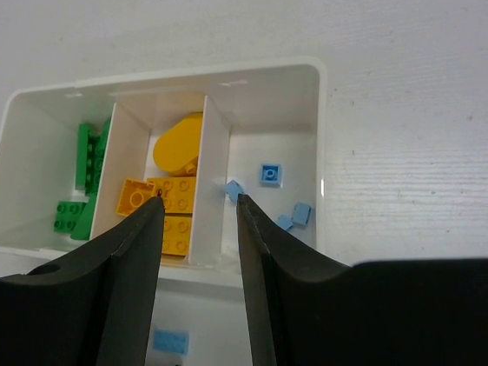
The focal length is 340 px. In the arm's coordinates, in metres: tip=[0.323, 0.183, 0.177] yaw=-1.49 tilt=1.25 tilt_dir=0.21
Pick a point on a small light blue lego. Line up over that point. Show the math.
Small light blue lego: pixel (170, 342)
Where the gripper would land: (273, 243)
Error right in the picture ~ -0.094 m
Error up in the picture ~ -0.078 m
Picture right, in the arm's axes = (cos(yaw), sin(yaw)) = (cos(-1.49), sin(-1.49)) = (0.081, -0.997)
Picture up, in the arm's axes = (-sin(yaw), cos(yaw)) = (0.997, 0.081)
Move = error right * picture right + error up * picture up = -0.094 * (0.081, -0.997) + (-0.078) * (0.997, 0.081) = (-0.085, 0.087) m
Goal = tip + move = (0.323, 0.183) + (-0.085, 0.087) = (0.238, 0.270) m
Length of the move = sqrt((-0.085)**2 + 0.087**2) = 0.122 m
Already lined up (within 0.02 m)? 0.122 >= 0.02, so no
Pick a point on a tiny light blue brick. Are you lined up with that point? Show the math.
Tiny light blue brick: pixel (301, 211)
Where the gripper would land: (273, 243)
Error right in the picture ~ 0.027 m
Error up in the picture ~ 0.020 m
Picture right, in the arm's axes = (cos(yaw), sin(yaw)) = (cos(-1.49), sin(-1.49)) = (0.081, -0.997)
Picture up, in the arm's axes = (-sin(yaw), cos(yaw)) = (0.997, 0.081)
Move = error right * picture right + error up * picture up = 0.027 * (0.081, -0.997) + 0.020 * (0.997, 0.081) = (0.022, -0.025) m
Goal = tip + move = (0.323, 0.183) + (0.022, -0.025) = (0.345, 0.158) m
Length of the move = sqrt(0.022**2 + (-0.025)**2) = 0.033 m
Lined up (within 0.02 m)? 0.033 >= 0.02, so no
